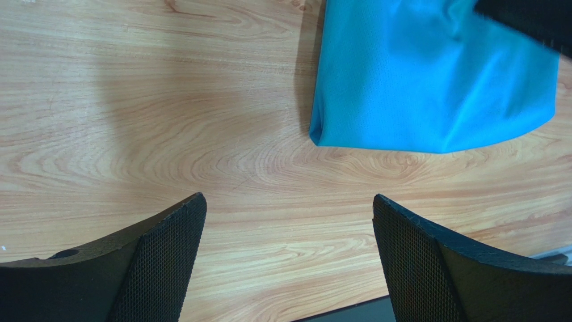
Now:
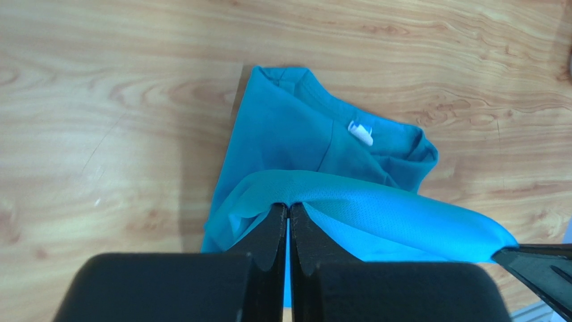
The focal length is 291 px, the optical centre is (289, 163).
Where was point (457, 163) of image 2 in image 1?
out of view
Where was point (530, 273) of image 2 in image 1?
out of view
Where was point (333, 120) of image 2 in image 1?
out of view
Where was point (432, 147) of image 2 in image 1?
out of view
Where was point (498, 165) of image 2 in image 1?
out of view
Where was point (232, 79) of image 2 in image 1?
out of view
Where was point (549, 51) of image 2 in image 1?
out of view
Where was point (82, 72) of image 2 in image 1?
out of view
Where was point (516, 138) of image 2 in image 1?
out of view
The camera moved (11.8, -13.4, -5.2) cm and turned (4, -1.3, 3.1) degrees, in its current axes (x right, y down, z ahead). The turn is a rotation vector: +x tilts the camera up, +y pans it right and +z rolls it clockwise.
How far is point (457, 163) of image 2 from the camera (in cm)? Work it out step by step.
In image 1: out of view, so can't triangulate
Estimated depth ~ 35.9 cm
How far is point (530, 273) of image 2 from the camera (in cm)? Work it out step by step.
In image 1: out of view, so can't triangulate
Estimated depth ~ 22.3 cm
